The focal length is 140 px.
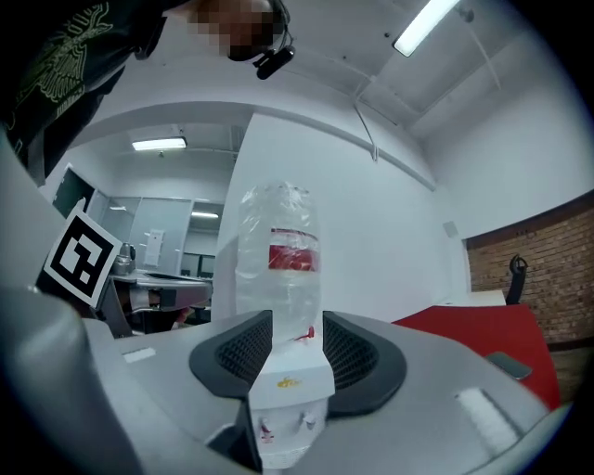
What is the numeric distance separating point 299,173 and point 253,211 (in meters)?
0.443

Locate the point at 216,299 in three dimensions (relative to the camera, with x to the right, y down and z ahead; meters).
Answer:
(-0.294, 0.222, 0.438)

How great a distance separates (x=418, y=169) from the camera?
3.732ft

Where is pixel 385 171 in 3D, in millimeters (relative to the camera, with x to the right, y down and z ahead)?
(699, -534, 962)

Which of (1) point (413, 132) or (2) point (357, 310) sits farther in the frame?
(1) point (413, 132)

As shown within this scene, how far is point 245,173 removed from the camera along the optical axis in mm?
581

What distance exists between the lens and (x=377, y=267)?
706 mm

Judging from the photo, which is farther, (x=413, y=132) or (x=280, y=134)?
(x=413, y=132)

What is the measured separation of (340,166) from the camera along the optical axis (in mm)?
788

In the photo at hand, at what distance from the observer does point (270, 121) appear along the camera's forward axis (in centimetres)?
71.2

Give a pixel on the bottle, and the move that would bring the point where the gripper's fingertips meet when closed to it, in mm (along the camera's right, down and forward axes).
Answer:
[278, 279], offset (-38, 42, 200)

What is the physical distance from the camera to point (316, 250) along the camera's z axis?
0.364 m

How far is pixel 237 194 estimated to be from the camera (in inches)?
21.58

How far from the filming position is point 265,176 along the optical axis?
24.01 inches

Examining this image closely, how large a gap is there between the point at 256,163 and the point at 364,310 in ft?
2.947

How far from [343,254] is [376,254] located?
22.8 centimetres

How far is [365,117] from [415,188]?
854 millimetres

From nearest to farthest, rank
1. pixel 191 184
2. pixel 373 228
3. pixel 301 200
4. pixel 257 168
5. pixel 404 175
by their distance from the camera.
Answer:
1. pixel 301 200
2. pixel 257 168
3. pixel 373 228
4. pixel 404 175
5. pixel 191 184
